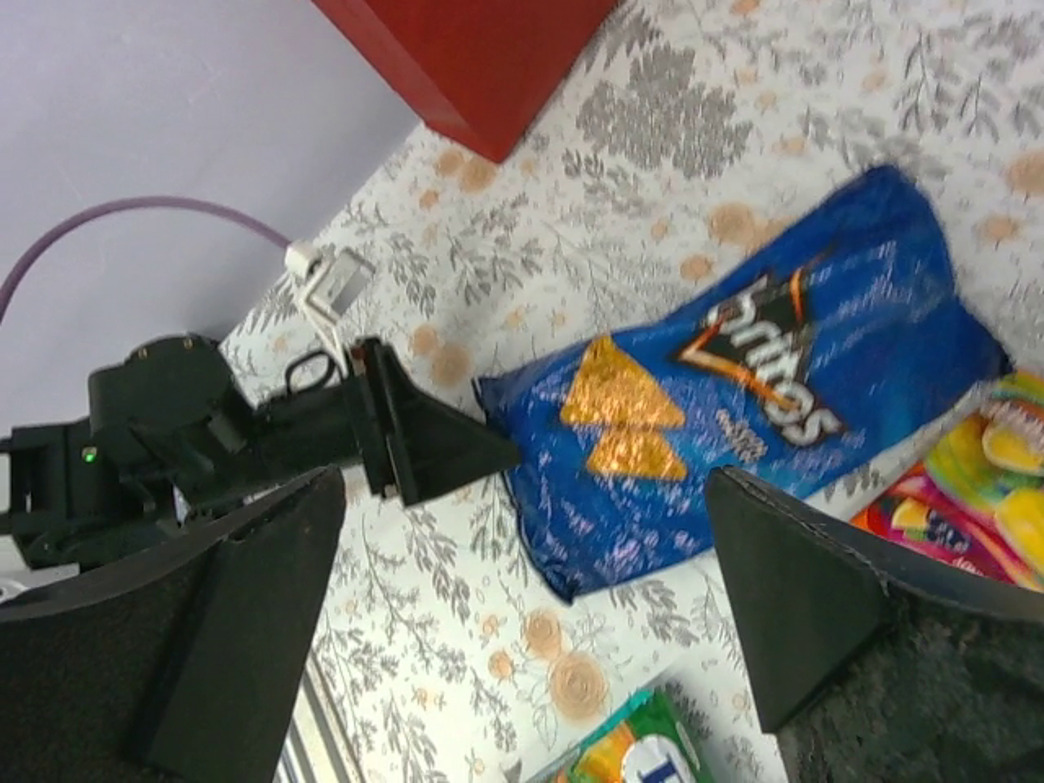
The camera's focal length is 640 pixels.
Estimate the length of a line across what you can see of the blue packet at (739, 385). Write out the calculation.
Real span ≈ 28.1 cm
Edges: (515, 505), (951, 273)
Span in pixels = sqrt((951 - 515)^2 + (505 - 273)^2) = 494 px
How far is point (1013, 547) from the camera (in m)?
0.299
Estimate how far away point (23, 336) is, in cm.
62.8
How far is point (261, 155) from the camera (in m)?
0.625
